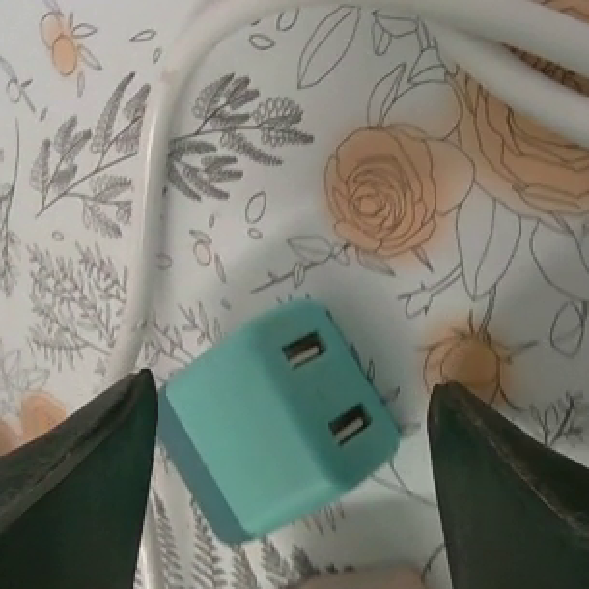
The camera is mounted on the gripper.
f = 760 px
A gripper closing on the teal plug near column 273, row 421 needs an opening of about 0.05 m.
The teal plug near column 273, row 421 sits 0.15 m from the camera.
